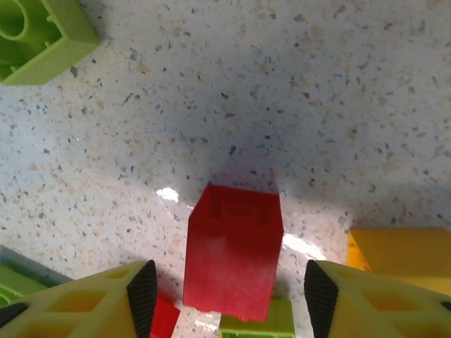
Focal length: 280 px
Query: Does a 5 cm opening suffice to grasp the small red brick at (232, 257) across its width?
Result: Yes.
Query: how long is the small red brick at (232, 257) actually, not in the image
In cm, please. A rough figure will do.
Result: It's 5 cm long.
Query: i need the depth for the small red brick at (232, 257)
In cm, please. A rough figure will do.
Result: 9 cm or so.
Query: Find the depth of the yellow brick at (397, 260). In cm, please. A rough figure will do.
Result: Somewhere near 9 cm.
